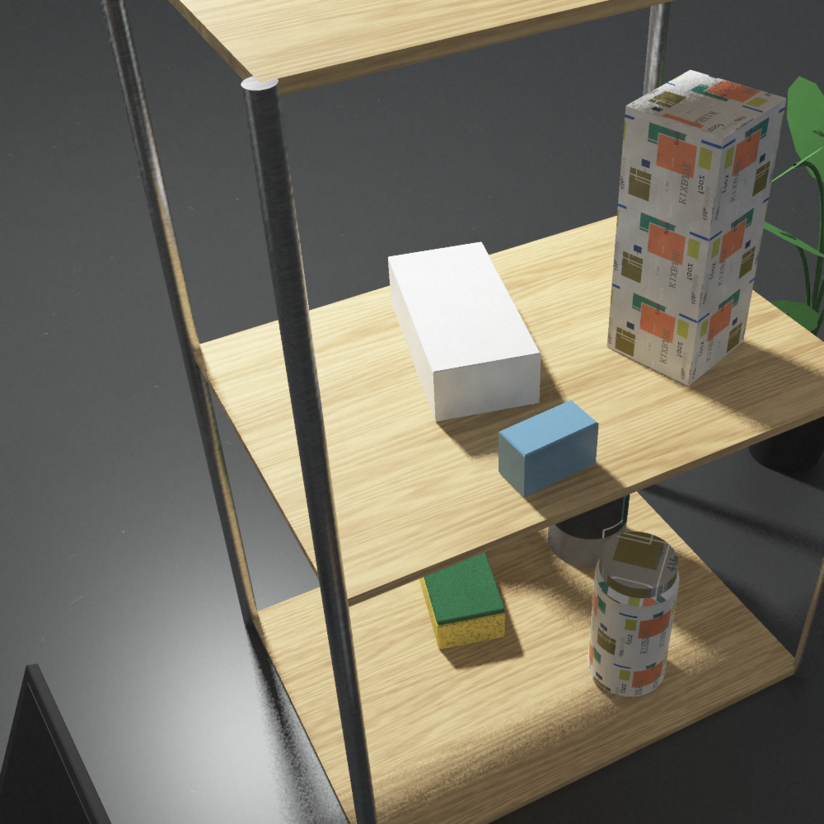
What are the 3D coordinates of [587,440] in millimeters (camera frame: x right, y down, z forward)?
(112, 18, 698)

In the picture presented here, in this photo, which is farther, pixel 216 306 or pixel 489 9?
pixel 216 306

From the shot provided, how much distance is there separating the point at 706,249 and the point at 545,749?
17.65 inches

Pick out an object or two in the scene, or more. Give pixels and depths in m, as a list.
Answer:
- box (463, 332): 0.763 m
- jar (632, 613): 0.875 m

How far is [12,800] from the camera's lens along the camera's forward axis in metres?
0.788

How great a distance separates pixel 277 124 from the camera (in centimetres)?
44.2

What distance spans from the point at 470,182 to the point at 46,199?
663 mm

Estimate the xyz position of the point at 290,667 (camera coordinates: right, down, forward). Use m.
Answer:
(-0.110, 0.231, 0.994)

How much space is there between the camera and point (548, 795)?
35.11 inches

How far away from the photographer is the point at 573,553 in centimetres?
106.0

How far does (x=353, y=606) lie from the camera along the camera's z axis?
104.5cm

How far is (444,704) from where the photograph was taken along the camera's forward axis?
956mm

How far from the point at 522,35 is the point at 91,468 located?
2.899 ft

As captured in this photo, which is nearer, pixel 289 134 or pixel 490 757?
pixel 490 757

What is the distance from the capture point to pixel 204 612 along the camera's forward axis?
1058mm

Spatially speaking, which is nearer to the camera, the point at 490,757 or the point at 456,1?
the point at 456,1

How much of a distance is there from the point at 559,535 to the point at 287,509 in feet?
1.398

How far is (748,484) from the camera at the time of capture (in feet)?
3.791
